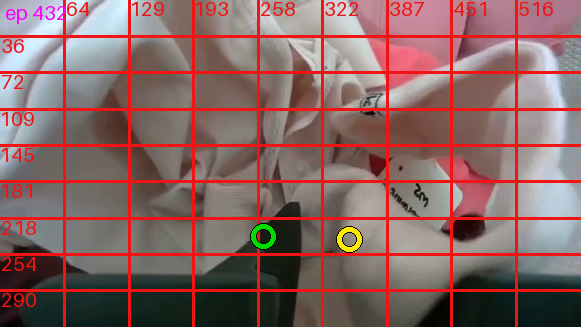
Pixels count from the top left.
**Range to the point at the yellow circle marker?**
3.4 inches.

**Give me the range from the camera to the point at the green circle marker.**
3.0 inches.

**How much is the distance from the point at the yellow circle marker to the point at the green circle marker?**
1.0 inches.

